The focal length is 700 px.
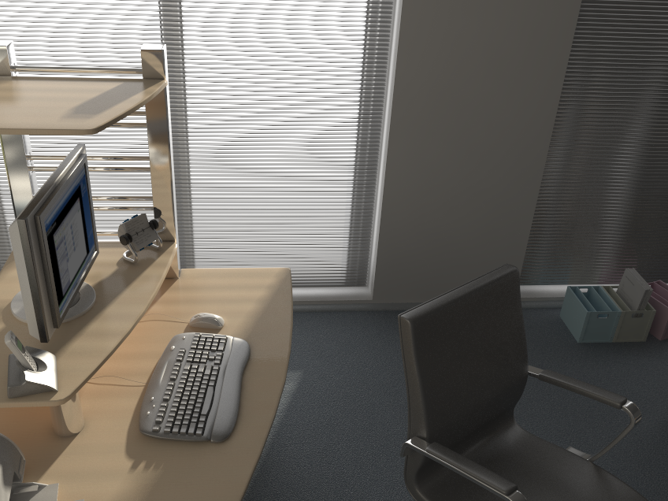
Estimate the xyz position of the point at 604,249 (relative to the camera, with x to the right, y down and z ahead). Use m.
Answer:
(1.48, -0.01, 3.86)

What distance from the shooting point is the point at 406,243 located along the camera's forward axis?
11.9ft

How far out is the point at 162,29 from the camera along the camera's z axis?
3.02 metres

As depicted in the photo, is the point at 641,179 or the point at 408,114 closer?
the point at 408,114

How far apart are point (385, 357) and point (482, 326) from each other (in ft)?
4.58

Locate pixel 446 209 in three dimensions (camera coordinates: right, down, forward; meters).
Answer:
(0.57, -0.20, 3.55)

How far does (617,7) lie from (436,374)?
7.09ft

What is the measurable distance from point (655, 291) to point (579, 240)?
1.64 feet

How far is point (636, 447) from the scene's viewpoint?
9.78ft

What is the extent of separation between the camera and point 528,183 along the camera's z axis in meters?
3.53

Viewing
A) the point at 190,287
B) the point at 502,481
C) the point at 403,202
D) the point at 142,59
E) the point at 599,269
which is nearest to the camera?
the point at 502,481

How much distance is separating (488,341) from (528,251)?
1.85 meters

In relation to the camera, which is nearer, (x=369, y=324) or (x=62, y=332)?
(x=62, y=332)

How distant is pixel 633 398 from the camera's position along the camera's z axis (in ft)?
10.7

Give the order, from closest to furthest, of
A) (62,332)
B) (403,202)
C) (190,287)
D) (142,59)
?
(62,332) → (142,59) → (190,287) → (403,202)

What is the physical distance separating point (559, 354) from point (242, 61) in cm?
211

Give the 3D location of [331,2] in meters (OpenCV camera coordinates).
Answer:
(-0.01, -1.12, 3.16)

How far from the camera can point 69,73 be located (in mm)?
3067

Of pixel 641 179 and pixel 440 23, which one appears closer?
pixel 440 23

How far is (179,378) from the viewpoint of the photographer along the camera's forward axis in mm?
2055

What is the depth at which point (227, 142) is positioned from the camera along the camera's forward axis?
3.32 meters

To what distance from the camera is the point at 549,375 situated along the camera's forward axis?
2.20 m

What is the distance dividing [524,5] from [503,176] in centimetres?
81
